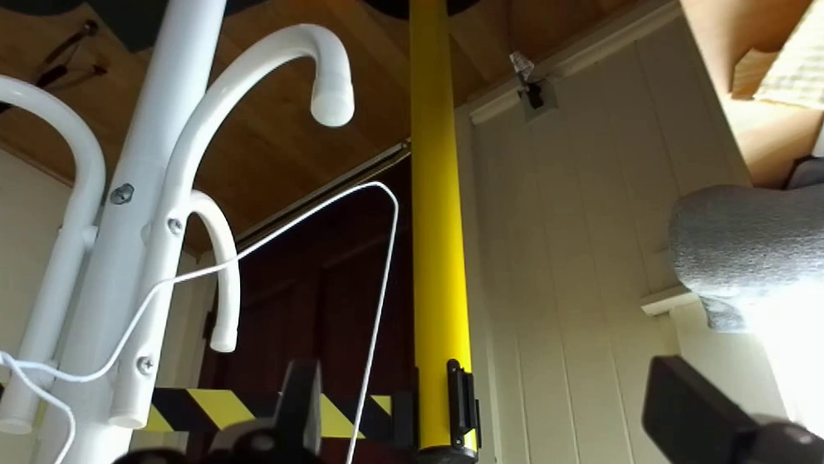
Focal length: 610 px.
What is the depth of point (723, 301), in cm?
78.6
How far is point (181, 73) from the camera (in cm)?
41.6
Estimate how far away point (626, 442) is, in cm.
97.1
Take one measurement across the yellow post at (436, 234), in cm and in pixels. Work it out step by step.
Actual span ~ 6.3 cm
Opposite edges: (413, 235), (462, 234)
Span in pixels = sqrt((462 - 413)**2 + (235 - 234)**2) = 49 px
